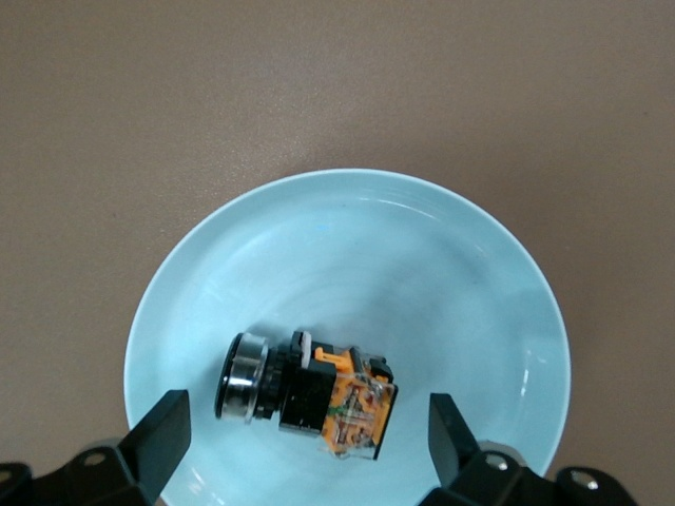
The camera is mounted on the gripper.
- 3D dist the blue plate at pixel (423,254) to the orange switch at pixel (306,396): 7.7cm.
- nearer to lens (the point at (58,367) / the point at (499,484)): The point at (499,484).
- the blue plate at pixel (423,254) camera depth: 17.9cm.
